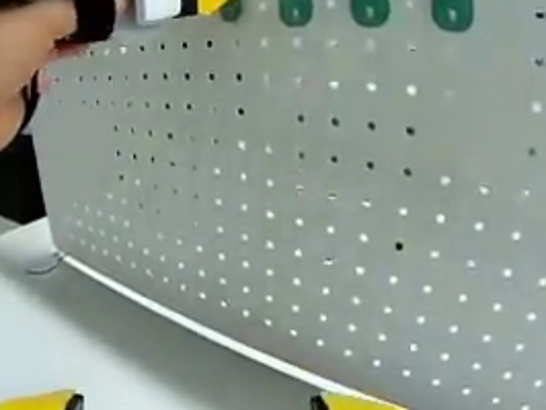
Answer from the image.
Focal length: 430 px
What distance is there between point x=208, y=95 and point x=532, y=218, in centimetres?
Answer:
24.9 centimetres
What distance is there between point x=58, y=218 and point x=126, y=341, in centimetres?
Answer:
22.5 centimetres
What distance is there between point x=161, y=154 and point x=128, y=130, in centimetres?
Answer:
4.8 centimetres
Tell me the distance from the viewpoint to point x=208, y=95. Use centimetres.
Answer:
32.9 centimetres
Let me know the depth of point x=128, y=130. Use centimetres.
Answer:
39.5 centimetres
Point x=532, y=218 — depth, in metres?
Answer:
0.229 metres
